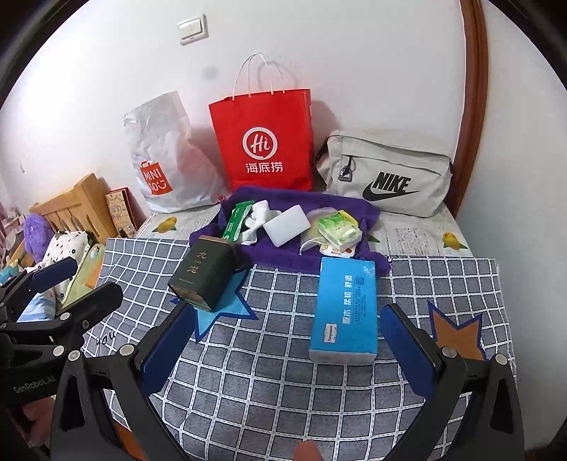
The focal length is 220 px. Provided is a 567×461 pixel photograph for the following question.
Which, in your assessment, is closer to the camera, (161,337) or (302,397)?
(161,337)

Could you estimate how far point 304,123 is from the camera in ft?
1.429

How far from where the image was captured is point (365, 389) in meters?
0.233

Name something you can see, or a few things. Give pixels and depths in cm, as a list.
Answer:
- blue tissue pack (344,309): 27.3 cm
- grey checked cloth (269,369): 27.1 cm

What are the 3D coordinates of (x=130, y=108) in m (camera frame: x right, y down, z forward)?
(-0.557, -0.468, 0.509)

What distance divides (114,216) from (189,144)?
66.5cm

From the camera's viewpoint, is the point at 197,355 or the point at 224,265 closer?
the point at 197,355

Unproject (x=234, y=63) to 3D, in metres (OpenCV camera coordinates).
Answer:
(-0.145, -0.482, 0.434)

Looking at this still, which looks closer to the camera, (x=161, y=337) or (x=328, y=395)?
(x=161, y=337)

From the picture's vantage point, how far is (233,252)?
389 millimetres

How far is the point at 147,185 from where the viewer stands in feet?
1.638

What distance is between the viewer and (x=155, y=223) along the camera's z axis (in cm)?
55.0

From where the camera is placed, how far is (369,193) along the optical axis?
0.482 meters

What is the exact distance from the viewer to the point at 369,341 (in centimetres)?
23.9

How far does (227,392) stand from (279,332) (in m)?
0.126

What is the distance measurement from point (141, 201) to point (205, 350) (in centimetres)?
79.5

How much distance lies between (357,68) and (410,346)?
61.7cm

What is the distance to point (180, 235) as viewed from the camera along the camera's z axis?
1.639 feet
